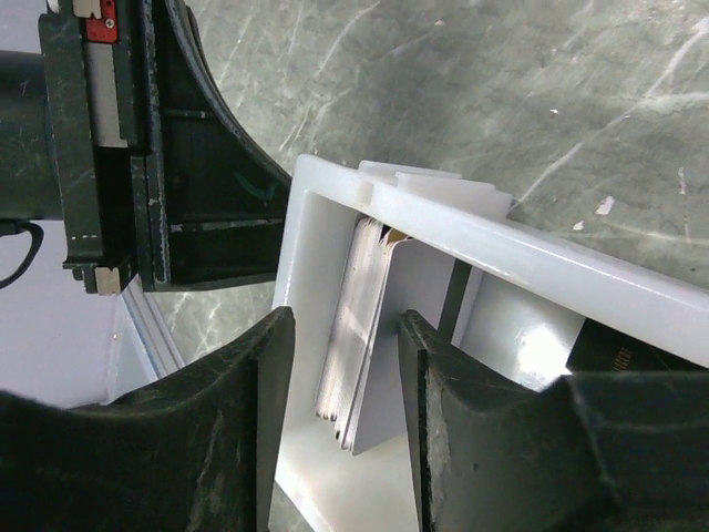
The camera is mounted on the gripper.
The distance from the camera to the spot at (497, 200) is 16.0 centimeters.
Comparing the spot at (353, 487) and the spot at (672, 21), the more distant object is the spot at (353, 487).
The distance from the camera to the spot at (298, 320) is 16.0 centimeters.
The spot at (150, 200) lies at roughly 14.3 centimeters from the camera.
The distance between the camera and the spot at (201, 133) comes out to 14.8 centimeters.
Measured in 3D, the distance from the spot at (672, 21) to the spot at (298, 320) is 15.4 centimeters.
